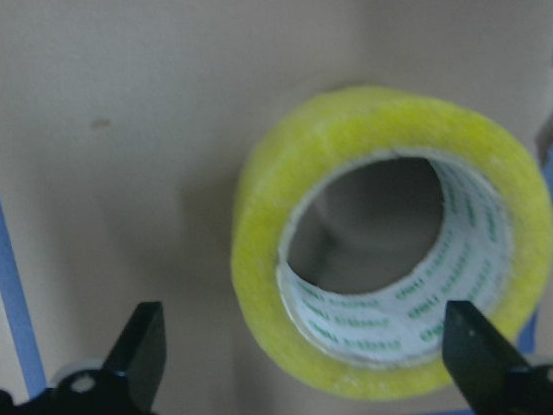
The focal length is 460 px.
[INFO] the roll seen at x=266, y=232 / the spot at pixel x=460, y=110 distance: 0.072 m
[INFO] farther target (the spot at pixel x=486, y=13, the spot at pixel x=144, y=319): the spot at pixel x=486, y=13
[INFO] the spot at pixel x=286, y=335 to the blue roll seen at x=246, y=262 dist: not visible
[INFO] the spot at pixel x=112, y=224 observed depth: 0.196 m
